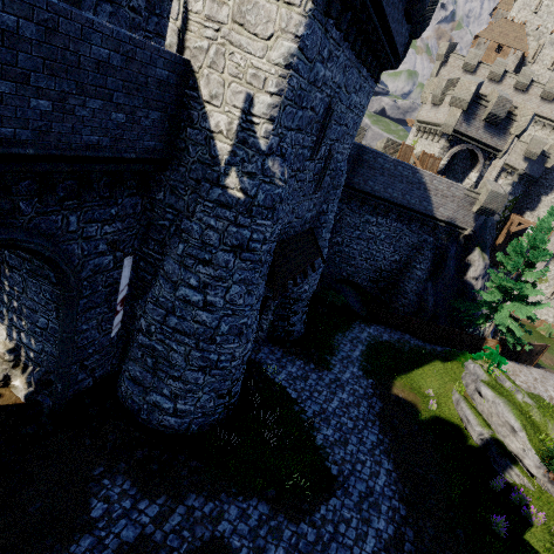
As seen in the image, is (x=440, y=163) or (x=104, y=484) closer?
(x=104, y=484)

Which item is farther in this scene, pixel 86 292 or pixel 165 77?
pixel 86 292

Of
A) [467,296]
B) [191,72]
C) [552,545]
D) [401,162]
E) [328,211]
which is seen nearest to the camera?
[191,72]

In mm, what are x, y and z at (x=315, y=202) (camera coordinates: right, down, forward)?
(1775, -3332, 17046)

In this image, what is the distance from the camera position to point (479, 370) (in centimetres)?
1958

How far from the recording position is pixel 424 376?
21.0 meters

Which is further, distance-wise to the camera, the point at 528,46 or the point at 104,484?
the point at 528,46

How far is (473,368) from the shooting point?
20.1 metres

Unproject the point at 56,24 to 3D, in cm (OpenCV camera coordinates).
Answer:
(-381, -437, 704)

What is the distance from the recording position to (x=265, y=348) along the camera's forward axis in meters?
19.2

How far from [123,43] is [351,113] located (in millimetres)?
9942

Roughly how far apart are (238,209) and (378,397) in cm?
1285

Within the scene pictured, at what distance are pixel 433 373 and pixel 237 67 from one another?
61.5ft

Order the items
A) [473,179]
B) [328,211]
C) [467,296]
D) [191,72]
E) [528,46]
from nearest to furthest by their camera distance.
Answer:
1. [191,72]
2. [328,211]
3. [467,296]
4. [473,179]
5. [528,46]

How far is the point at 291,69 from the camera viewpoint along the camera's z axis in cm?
957

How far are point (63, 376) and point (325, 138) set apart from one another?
11.9m

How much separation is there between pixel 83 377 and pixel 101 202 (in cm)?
639

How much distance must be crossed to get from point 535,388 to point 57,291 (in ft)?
78.5

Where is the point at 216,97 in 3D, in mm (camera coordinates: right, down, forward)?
(-1587, -4720, 10369)

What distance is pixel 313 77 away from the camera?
10.7 m

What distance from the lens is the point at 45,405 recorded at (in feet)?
40.0

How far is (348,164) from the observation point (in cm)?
2361

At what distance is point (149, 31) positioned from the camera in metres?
15.4
